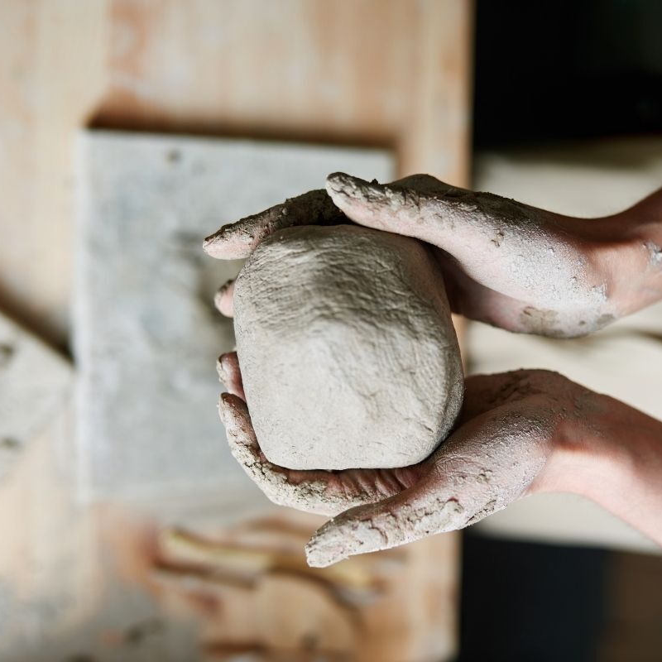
**Question:** Confirm or deny: the ball of clay is wider than 5 centimeters. Answer yes or no.
**Answer:** Yes.

**Question:** Depth estimate for the ball of clay, please.
**Answer:** About 42.0 centimeters.

